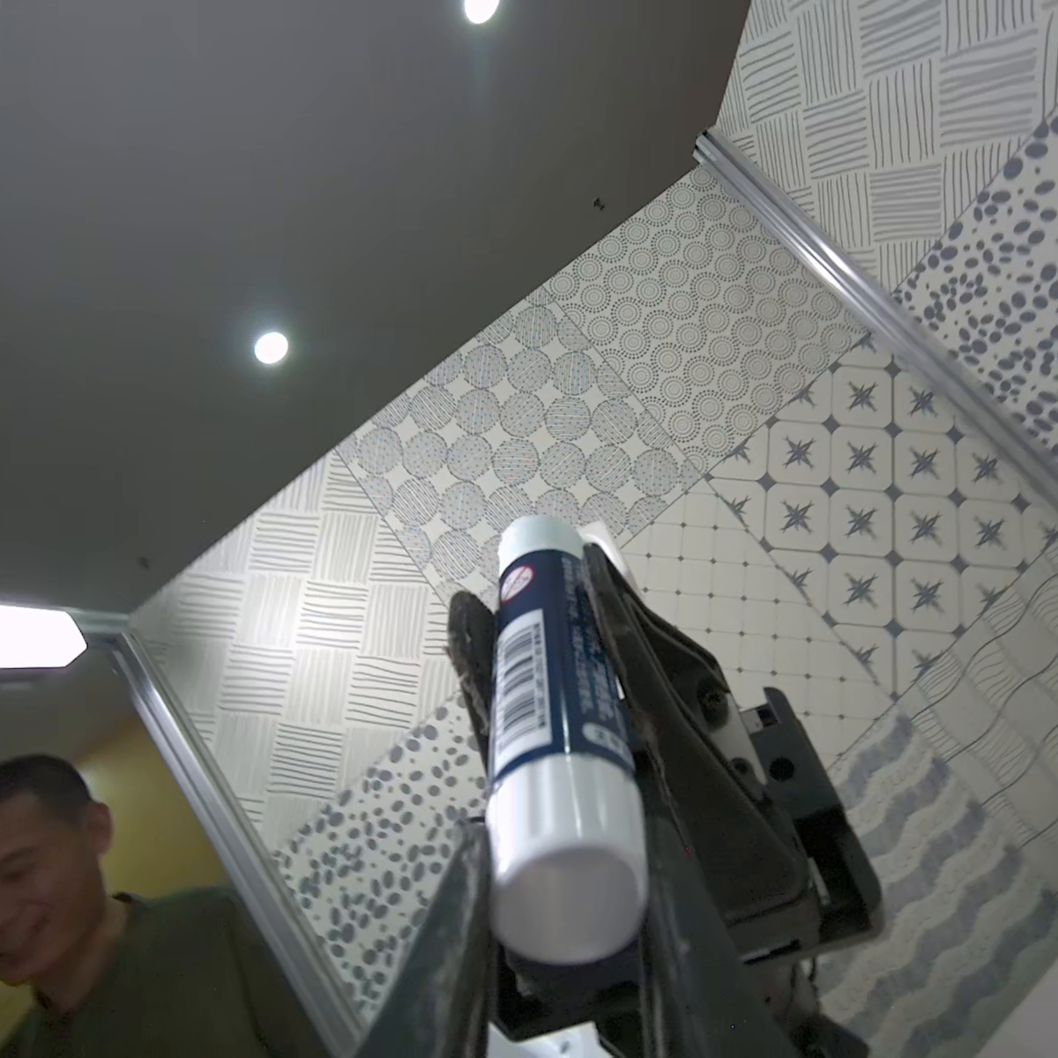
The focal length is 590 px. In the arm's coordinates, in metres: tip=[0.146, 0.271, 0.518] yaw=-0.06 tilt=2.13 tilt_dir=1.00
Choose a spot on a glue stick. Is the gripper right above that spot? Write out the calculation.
Glue stick: pixel (562, 732)
Spot straight below the gripper: (561, 855)
Gap right in the image ≈ 0.011 m
Gap up in the image ≈ -0.010 m, ignoring height (the point only appears above the landing spot because of the viewpoint)
Image right, in the arm's axes = (cos(yaw), sin(yaw)) = (cos(-0.06), sin(-0.06)) = (0.998, -0.060)
Image up, in the arm's axes = (-sin(yaw), cos(yaw)) = (0.060, 0.998)
Move = gap right × image right + gap up × image up = 0.011 × (0.998, -0.060) + (-0.010) × (0.060, 0.998) = (0.010, -0.011) m
Goal = tip + move = (0.146, 0.271) + (0.010, -0.011) = (0.156, 0.260) m
Length of the move = √(0.010² + (-0.011)²) = 0.015 m
Lined up (within 0.02 m)? 0.015 < 0.02, so yes
